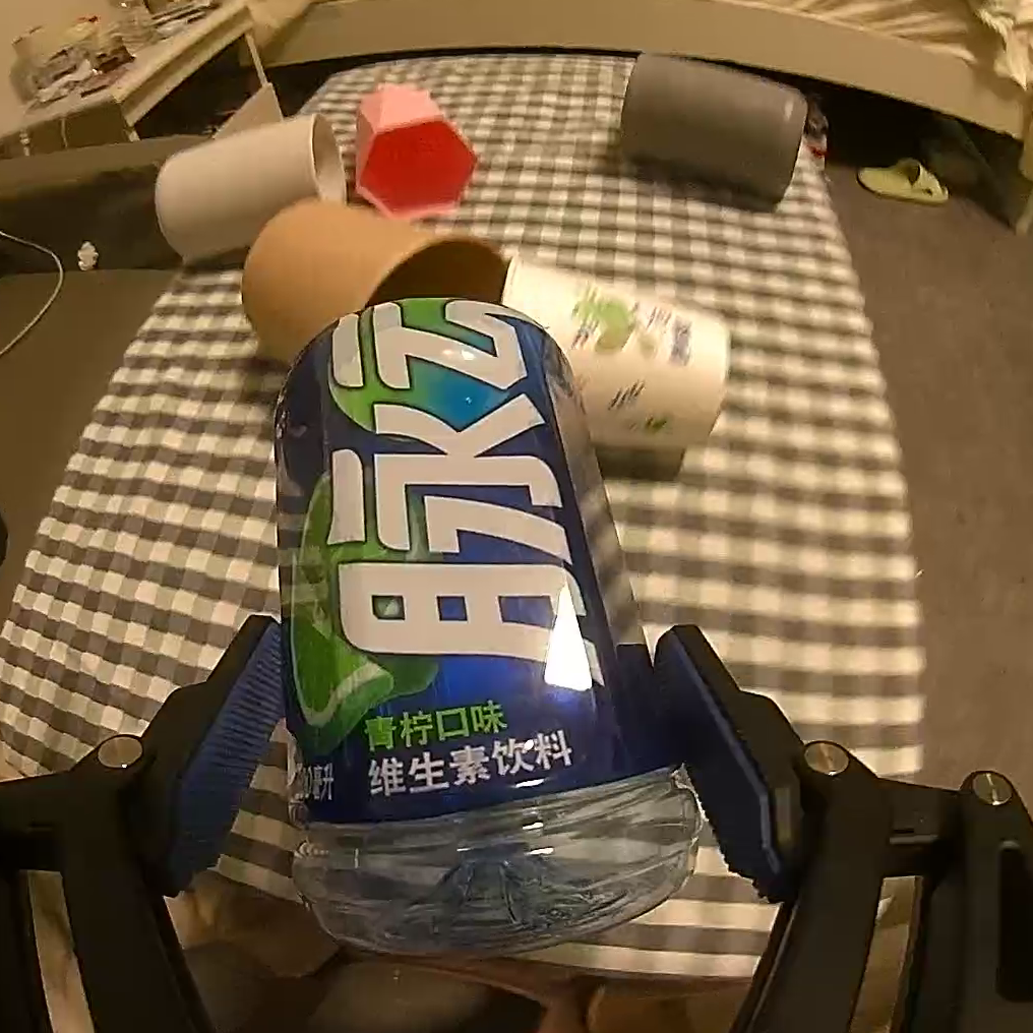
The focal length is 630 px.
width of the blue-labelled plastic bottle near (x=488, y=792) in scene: 2.3 inches.
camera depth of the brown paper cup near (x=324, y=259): 8.4 inches.
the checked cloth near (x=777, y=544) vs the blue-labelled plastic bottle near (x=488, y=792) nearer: The blue-labelled plastic bottle.
